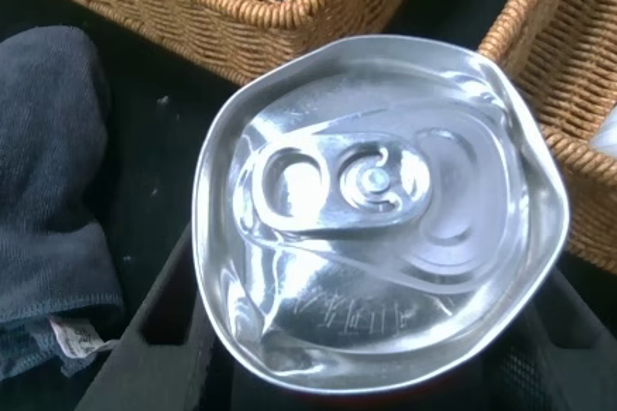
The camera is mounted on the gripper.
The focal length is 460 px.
(1) The cloth @ <16, 261> sits toward which compass direction, east or west, if this photo was taken with the camera level and looking north?
Solution: west
(2) Which border of the frame, left or right, lies nearest the cloth @ <16, 261>?
Solution: left
